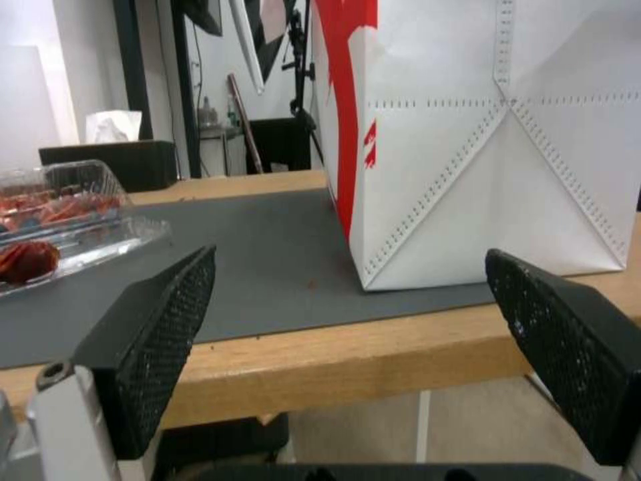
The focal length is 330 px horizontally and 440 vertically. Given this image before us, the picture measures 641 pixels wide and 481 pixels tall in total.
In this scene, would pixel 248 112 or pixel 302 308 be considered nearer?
pixel 302 308

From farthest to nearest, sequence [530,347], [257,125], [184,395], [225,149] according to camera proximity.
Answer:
[257,125] → [225,149] → [184,395] → [530,347]

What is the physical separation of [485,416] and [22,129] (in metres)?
1.56

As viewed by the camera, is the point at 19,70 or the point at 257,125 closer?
the point at 19,70

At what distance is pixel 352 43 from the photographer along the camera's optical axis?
0.22 meters

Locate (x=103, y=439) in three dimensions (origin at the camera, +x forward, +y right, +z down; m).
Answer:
(0.066, -0.045, 0.030)

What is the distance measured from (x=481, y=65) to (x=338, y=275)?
0.15m

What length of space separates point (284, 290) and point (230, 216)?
25.1cm

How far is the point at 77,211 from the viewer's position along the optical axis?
0.44 metres

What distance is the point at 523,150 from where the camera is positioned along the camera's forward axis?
216 millimetres

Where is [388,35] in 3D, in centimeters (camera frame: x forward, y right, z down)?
(19.8, 4.1, -9.5)

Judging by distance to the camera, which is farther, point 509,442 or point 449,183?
point 509,442

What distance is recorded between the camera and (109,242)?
39.4 centimetres

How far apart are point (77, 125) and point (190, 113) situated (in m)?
0.62

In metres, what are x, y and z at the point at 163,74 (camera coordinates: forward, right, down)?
(1.094, -0.541, -0.431)

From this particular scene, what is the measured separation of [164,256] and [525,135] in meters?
0.34

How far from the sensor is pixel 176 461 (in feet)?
3.60

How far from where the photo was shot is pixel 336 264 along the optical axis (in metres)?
0.28

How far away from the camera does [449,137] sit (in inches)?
8.34

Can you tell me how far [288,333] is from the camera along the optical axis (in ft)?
0.66

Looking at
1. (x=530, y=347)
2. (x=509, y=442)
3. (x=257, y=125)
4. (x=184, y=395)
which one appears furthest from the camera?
(x=257, y=125)

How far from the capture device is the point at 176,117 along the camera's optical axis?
1239mm

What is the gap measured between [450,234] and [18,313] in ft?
1.10
